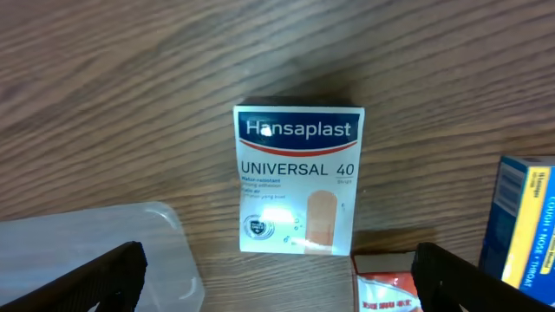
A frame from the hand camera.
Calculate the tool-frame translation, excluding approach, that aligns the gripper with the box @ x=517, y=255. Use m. To center the box @ x=517, y=255 on the tool axis, the gripper moves 0.168 m to the right and 0.073 m down.
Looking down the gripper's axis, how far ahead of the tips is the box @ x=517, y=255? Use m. The approach depth from the fingertips to the box @ x=517, y=255 is about 0.077 m.
